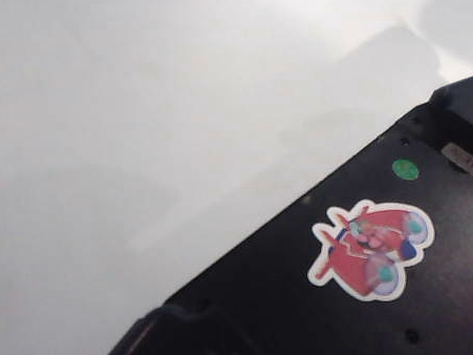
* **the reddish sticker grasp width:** 1.4 inches
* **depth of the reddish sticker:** 6.2 inches
